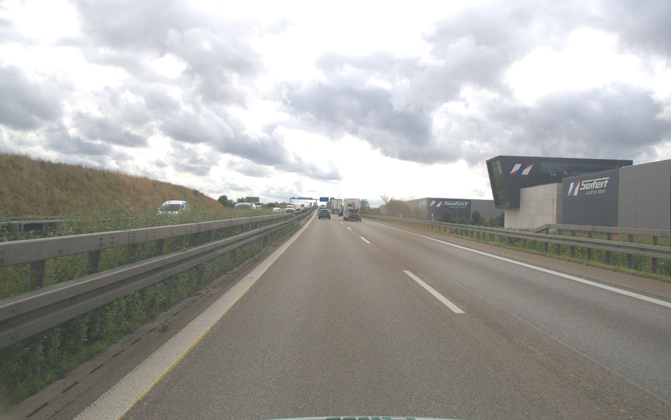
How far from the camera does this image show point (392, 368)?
560cm

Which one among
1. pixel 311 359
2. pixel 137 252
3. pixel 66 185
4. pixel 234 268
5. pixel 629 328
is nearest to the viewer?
pixel 311 359

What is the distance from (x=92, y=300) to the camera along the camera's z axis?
225 inches

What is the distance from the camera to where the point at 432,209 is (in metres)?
47.3

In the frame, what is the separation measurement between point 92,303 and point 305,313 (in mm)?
3427

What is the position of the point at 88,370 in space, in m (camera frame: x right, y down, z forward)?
(-2.41, 1.49, 5.40)

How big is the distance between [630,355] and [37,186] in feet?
177

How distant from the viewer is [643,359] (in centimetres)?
599

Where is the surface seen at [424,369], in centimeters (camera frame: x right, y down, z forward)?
(81, 151, 549)

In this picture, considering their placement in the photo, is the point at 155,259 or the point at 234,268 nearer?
the point at 155,259

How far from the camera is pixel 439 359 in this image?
5.87 metres

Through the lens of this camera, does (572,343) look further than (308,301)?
No

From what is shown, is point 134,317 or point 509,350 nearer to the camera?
point 509,350

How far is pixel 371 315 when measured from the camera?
8.17m

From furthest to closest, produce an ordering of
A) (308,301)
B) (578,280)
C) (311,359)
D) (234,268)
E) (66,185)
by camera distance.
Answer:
1. (66,185)
2. (234,268)
3. (578,280)
4. (308,301)
5. (311,359)

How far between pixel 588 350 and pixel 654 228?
36.5 feet

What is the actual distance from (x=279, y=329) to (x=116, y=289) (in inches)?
80.7

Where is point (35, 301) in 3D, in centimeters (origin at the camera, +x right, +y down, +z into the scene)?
(-247, 73, 458)

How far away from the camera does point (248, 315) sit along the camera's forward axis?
8.15 m

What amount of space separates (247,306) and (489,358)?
166 inches

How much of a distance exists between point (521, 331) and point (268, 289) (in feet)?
16.8

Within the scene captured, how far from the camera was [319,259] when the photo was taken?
56.8 feet

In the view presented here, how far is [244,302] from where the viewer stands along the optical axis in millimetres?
9287
